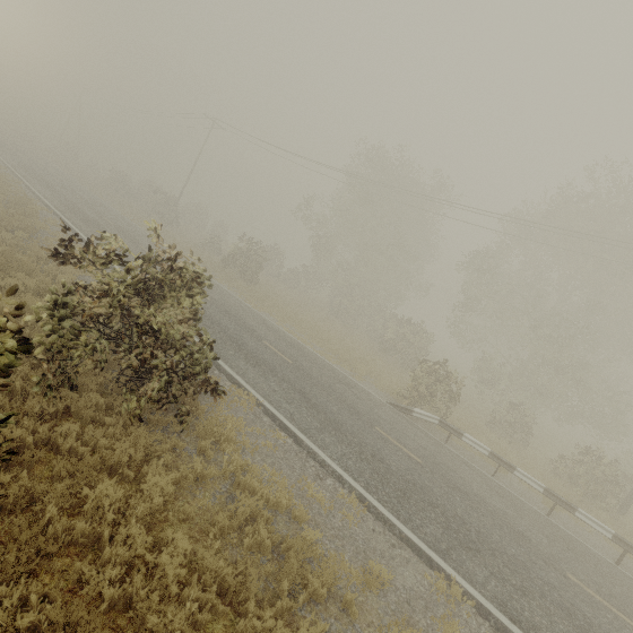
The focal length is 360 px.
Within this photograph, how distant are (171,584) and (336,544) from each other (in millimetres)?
3386

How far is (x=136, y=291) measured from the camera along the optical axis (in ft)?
23.4

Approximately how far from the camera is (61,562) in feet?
15.1

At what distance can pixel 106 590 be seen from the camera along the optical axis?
168 inches

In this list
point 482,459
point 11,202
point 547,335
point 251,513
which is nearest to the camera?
point 251,513

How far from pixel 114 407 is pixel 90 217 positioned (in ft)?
66.0

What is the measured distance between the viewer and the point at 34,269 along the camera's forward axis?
35.7ft

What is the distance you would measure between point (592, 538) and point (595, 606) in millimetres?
5878

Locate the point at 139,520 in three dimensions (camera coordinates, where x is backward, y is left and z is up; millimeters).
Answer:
(-5316, 2583, -2957)

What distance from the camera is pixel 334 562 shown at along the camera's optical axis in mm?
6557

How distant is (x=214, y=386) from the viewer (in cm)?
743

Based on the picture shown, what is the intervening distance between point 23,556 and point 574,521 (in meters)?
17.0

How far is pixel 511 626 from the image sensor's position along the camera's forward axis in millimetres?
7044

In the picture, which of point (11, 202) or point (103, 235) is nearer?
point (103, 235)

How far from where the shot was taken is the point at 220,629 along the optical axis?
484 cm

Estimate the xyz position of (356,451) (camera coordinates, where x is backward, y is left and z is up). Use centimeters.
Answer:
(-1033, -109, -375)

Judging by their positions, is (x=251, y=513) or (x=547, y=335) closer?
(x=251, y=513)

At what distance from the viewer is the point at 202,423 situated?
8420mm

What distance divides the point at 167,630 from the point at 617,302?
3078cm

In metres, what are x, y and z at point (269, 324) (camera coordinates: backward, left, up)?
(-18.87, 2.49, -0.42)

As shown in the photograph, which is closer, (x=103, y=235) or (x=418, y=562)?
(x=103, y=235)

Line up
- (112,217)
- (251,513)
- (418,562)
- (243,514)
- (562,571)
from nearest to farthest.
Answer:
(243,514) < (251,513) < (418,562) < (562,571) < (112,217)

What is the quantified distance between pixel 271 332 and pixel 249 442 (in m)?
9.27
